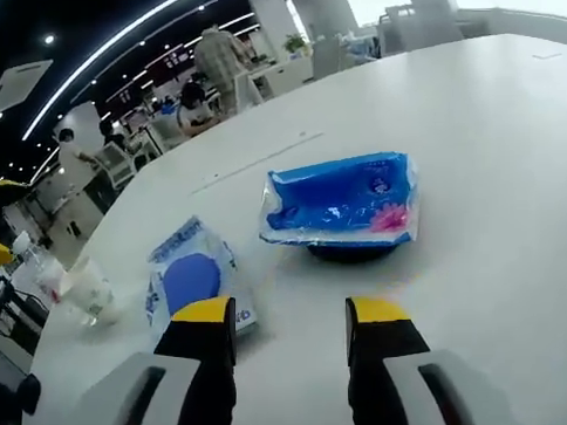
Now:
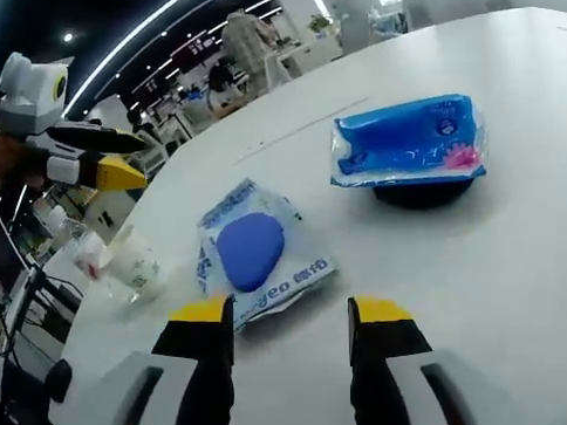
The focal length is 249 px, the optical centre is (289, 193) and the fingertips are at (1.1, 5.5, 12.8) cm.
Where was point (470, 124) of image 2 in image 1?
[404, 184]
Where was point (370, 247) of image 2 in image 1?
[294, 301]
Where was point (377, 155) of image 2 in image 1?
[307, 211]
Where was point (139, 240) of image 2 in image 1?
[95, 271]
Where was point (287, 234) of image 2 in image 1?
[223, 279]
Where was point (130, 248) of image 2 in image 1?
[87, 278]
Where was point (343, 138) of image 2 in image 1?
[275, 192]
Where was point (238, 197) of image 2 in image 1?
[185, 234]
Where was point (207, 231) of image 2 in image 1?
[157, 265]
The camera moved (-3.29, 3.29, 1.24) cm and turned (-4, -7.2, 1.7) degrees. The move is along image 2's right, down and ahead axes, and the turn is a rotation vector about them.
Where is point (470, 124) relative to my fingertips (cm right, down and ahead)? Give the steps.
In image 1: (404, 184)
Lens distortion: too large to triangulate
Depth by eye ≈ 15.7 cm
Right of the camera ≈ 14.7 cm
Down from the camera ≈ -5.6 cm
Offset = (right, down, depth) - fingertips = (14.7, -5.6, 15.7) - (1.1, 5.5, 12.8) = (13.6, -11.1, 2.9) cm
Between the fingers? no
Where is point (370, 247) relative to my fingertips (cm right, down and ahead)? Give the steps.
In image 1: (294, 301)
Lens distortion: too large to triangulate
Depth by eye ≈ 18.8 cm
Right of the camera ≈ 6.5 cm
Down from the camera ≈ 4.3 cm
Offset = (right, down, depth) - fingertips = (6.5, 4.3, 18.8) - (1.1, 5.5, 12.8) = (5.4, -1.2, 6.0) cm
Between the fingers? no
